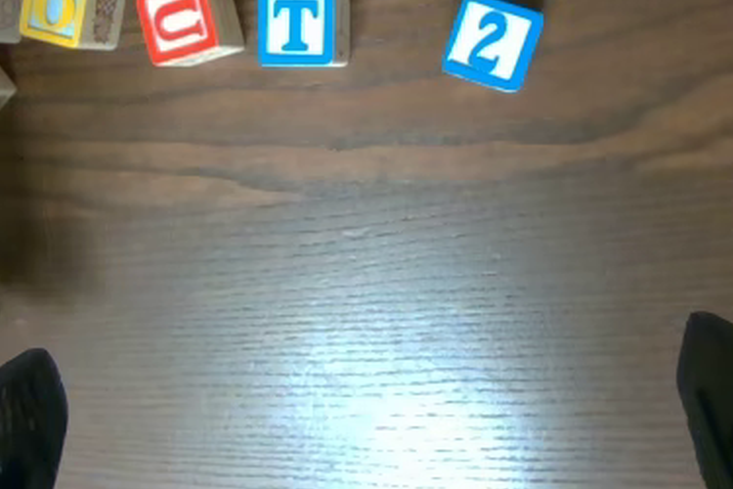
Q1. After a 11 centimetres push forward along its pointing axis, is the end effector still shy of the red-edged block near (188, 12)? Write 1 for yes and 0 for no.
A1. 1

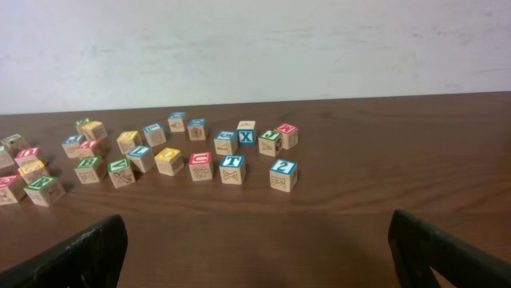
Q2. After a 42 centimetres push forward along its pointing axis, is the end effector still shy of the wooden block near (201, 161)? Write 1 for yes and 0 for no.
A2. 0

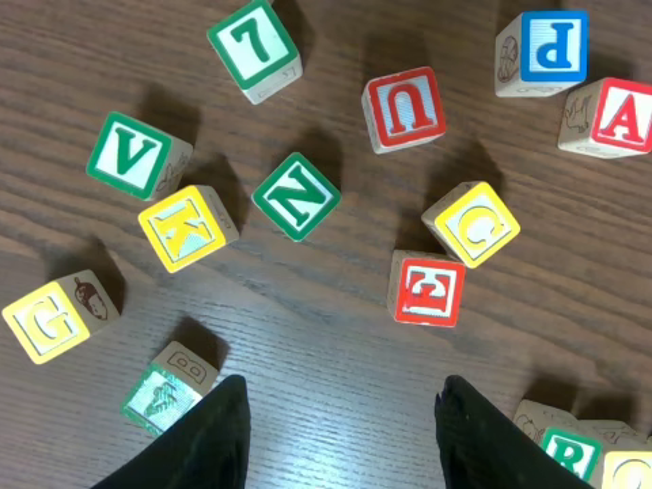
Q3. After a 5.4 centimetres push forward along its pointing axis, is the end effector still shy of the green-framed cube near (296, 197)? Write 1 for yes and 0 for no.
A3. 1

